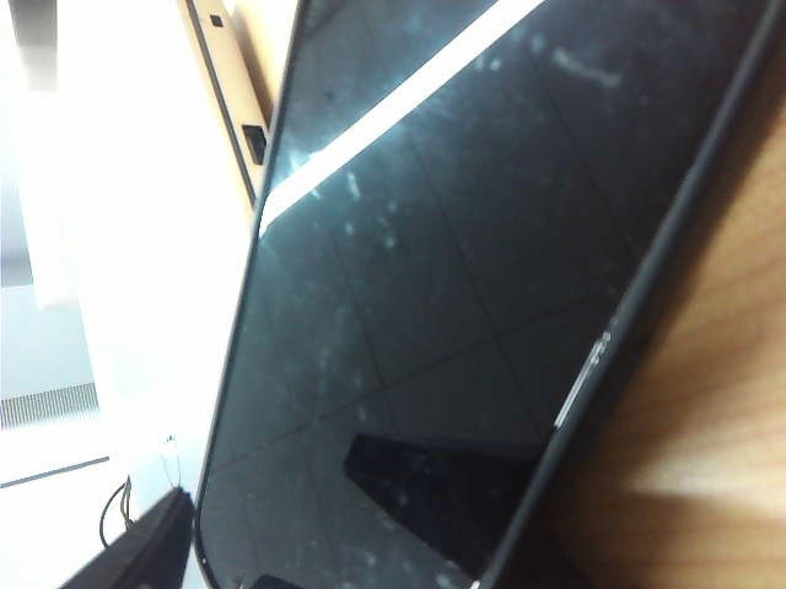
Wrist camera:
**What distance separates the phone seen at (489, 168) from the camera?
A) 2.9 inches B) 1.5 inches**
A

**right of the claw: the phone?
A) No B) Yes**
B

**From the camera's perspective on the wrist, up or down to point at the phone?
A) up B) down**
A

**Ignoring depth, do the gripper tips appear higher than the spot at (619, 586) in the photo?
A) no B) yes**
B

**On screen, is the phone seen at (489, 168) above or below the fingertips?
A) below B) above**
B

